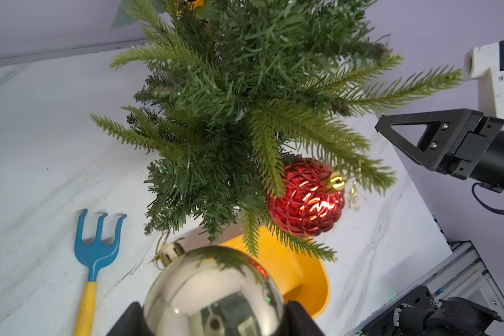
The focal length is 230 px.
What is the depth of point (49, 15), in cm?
44.0
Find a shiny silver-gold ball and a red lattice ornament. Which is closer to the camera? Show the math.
Shiny silver-gold ball: pixel (214, 304), depth ≈ 7.1 cm
Red lattice ornament: pixel (306, 212), depth ≈ 16.0 cm
Comparison: 7.1 < 16.0
Closer to the camera: shiny silver-gold ball
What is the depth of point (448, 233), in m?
0.644
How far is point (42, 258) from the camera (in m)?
0.382
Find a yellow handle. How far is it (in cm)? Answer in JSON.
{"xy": [87, 309], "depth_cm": 36.1}
